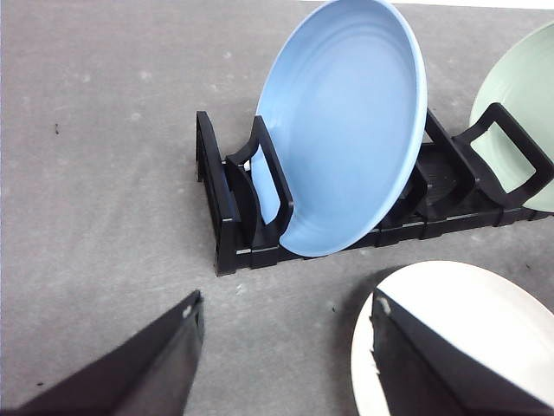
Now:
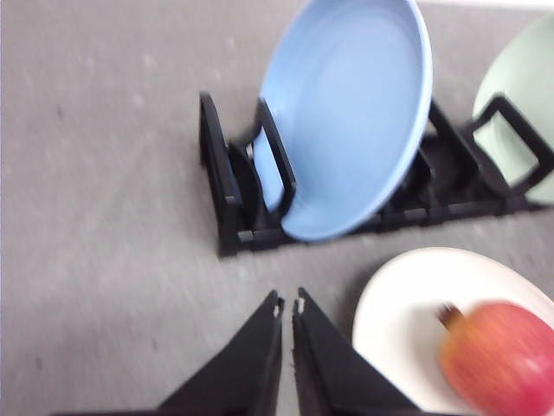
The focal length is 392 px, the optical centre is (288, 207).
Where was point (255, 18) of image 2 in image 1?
[252, 31]
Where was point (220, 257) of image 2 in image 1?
[219, 275]
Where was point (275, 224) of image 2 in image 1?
[274, 242]
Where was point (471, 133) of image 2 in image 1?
[467, 142]
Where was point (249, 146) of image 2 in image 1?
[247, 163]
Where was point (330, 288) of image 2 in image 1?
[329, 304]
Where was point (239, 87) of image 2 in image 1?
[236, 100]
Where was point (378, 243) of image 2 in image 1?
[377, 256]
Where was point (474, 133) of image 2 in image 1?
[471, 142]
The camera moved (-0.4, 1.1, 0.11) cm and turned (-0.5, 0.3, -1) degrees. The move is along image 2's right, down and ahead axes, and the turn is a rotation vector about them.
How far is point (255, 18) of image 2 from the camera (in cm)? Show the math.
Match in image 1: (252, 31)
Lens distortion: small
Corrected for the turn = (252, 31) rotated by (0.5, -0.3, 1) degrees = (253, 26)
Shift in y = 26 - 18 = 8 px, too small to triangulate
Depth by eye ≈ 60.7 cm
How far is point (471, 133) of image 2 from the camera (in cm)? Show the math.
Match in image 1: (467, 142)
Lens distortion: small
Corrected for the turn = (467, 142) rotated by (0.5, -0.3, 1) degrees = (466, 142)
Shift in y = 142 - 133 = 9 px, too small to triangulate
Depth by eye ≈ 46.4 cm
